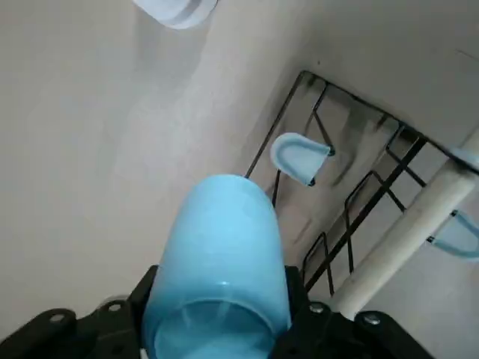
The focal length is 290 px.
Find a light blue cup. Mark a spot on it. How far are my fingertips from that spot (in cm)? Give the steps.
Where the fingertips would meet: at (225, 277), depth ≈ 15.6 cm
Light blue cup: at (218, 304), depth ≈ 9.4 cm
Forward = object depth − fingertip depth = 9.4 − 15.6 = -6.2 cm
Right of the fingertips ≈ 0.1 cm
Down from the fingertips ≈ -1.1 cm
Straight-line distance = √(forward² + right² + down²) = √((-6.2)² + 0.1² + (-1.1)²) = 6.3 cm
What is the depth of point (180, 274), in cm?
10.1
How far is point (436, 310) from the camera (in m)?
0.345
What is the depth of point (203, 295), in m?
0.093
